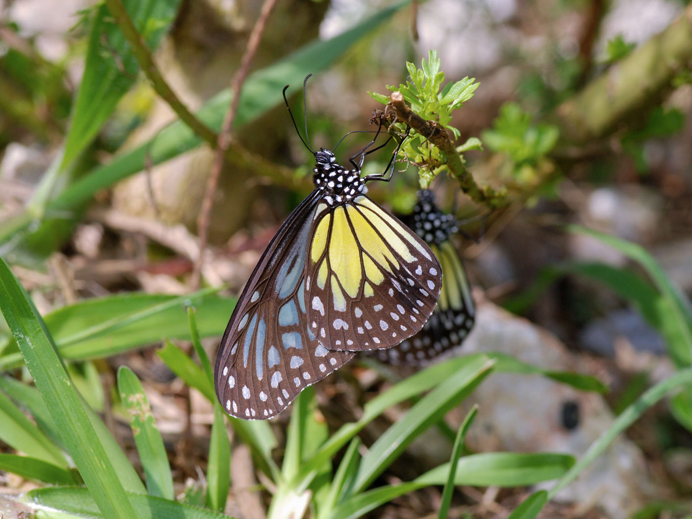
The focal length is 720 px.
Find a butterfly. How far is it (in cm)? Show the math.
Pixel: (325, 291)
Edges: (237, 416), (402, 139)
Size in the image = √((402 - 237)² + (416 - 139)²) = 322 px
Real size ≈ 5.7 cm
Depth = focal length · real size / size in the image = 720 · 5.7 / 322 = 12.7 cm
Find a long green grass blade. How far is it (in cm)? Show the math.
Pixel: (388, 402)
Edges: (291, 484), (481, 353)
Size in the image = √((481 - 291)² + (484 - 353)²) = 231 px
Real size ≈ 4.7 cm
Depth = focal length · real size / size in the image = 720 · 4.7 / 231 = 14.6 cm
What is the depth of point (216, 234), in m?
0.205
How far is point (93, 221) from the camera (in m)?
0.203
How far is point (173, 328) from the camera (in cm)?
14.3
